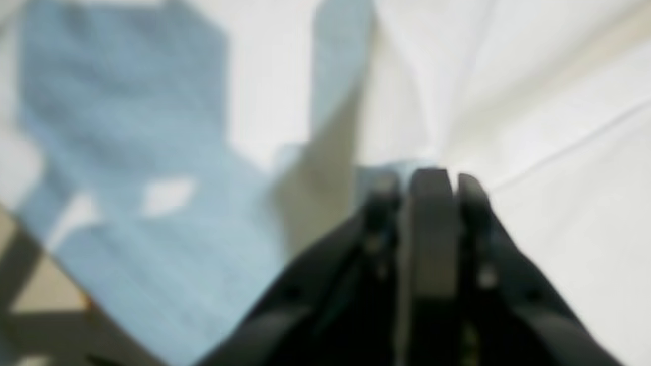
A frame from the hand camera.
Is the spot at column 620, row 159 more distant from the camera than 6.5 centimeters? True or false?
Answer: true
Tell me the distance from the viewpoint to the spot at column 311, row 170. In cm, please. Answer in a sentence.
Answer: The spot at column 311, row 170 lies at roughly 16.2 centimeters from the camera.
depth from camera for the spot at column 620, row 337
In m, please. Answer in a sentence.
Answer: Looking through the camera, the spot at column 620, row 337 is about 0.160 meters away.
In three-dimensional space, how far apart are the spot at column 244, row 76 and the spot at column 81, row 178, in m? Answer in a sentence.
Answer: As the crow flies, the spot at column 244, row 76 to the spot at column 81, row 178 is 0.052 meters.
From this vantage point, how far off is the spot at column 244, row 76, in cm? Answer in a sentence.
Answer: In this image, the depth of the spot at column 244, row 76 is roughly 16.1 centimeters.
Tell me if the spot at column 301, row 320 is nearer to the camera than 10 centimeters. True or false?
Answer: true
